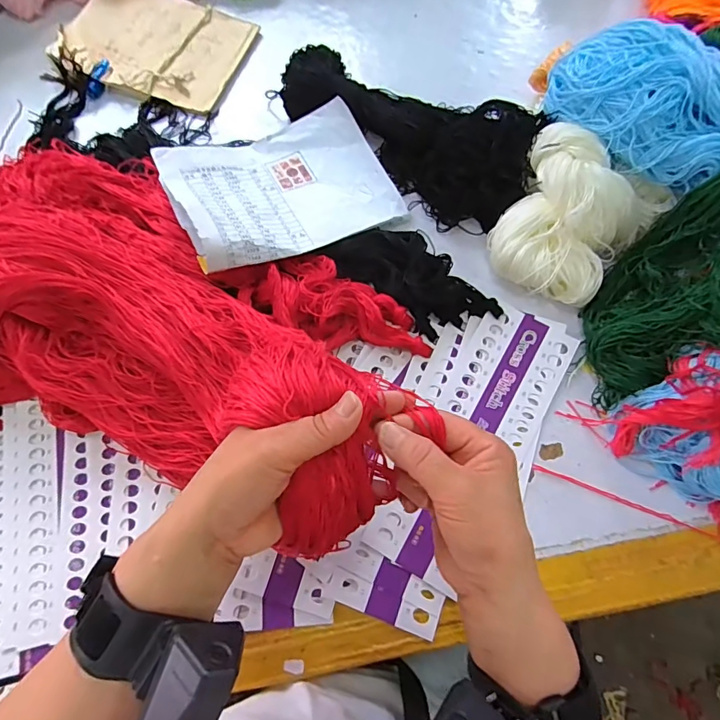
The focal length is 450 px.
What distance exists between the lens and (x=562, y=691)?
22.5 centimetres

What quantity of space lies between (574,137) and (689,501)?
319 millimetres

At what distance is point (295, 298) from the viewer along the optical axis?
0.40 m

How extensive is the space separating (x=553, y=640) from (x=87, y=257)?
1.401 feet

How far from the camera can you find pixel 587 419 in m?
0.39

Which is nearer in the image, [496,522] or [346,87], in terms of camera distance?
[496,522]

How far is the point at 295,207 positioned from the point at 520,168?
0.702 feet

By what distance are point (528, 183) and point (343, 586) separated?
38.2 centimetres

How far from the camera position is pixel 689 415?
33.8 cm

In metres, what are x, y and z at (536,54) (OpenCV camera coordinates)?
(0.202, -0.349, 0.515)

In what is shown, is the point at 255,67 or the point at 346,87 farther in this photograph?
the point at 255,67

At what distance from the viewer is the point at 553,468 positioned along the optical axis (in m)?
0.38

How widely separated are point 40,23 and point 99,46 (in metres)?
0.13

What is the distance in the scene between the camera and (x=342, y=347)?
0.41 metres

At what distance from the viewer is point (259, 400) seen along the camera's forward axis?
23.5cm

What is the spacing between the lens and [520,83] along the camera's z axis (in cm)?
50.2

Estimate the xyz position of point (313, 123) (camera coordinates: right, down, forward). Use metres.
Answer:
(-0.050, -0.250, 0.475)

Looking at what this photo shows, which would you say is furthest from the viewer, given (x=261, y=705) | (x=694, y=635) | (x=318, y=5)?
(x=694, y=635)

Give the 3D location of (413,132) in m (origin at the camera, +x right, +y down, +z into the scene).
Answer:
(0.053, -0.227, 0.449)

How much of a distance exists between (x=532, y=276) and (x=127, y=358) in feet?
1.16

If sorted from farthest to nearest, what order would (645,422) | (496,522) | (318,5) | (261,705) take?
1. (318,5)
2. (645,422)
3. (261,705)
4. (496,522)

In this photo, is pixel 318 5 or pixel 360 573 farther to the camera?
pixel 318 5

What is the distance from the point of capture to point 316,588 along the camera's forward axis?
13.69 inches
